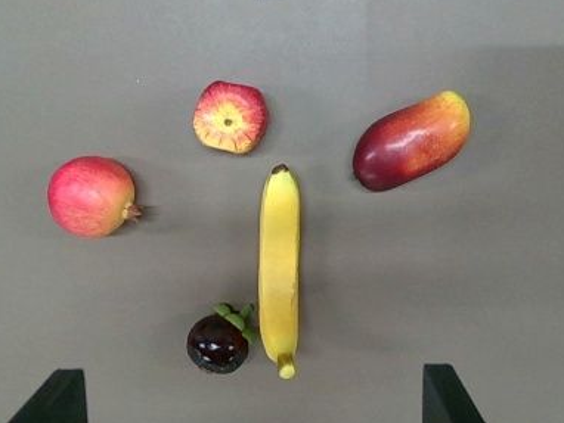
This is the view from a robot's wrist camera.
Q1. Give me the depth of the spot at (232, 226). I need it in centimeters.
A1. ~58.9 cm

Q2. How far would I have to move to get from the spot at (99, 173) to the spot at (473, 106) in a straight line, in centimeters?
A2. ~36.1 cm

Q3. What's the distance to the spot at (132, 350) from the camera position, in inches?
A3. ~24.6 in

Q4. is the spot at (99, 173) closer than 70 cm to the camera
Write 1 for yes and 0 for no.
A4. 1

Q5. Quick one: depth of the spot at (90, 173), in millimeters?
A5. ~525 mm

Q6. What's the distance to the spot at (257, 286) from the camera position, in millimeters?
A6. ~602 mm

